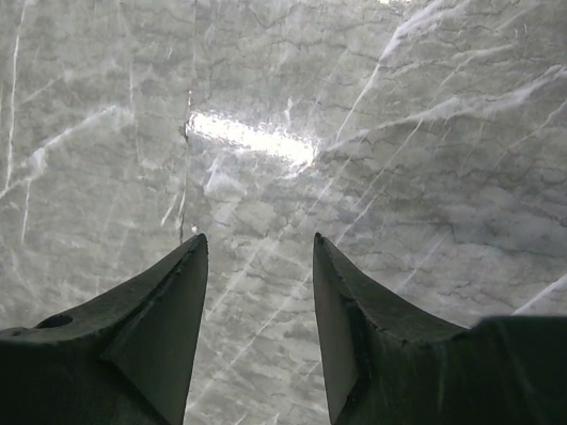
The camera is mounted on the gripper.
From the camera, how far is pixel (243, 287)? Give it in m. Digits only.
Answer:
0.234
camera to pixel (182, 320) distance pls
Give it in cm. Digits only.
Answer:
11.0
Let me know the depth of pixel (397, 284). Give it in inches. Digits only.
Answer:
7.7
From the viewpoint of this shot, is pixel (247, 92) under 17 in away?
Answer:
Yep.
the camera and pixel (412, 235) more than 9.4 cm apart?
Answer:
Yep.
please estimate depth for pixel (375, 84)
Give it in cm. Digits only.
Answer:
16.5
